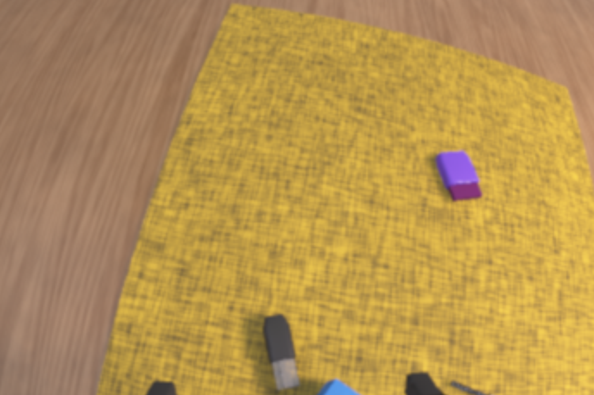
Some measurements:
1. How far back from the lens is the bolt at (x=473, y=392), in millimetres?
218 millimeters or so.
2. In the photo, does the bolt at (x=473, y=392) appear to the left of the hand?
nope
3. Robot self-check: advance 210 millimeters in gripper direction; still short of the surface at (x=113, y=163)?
nope
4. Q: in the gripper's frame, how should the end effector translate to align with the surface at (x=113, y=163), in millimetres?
Correction is 121 millimeters to the left and 71 millimeters up.
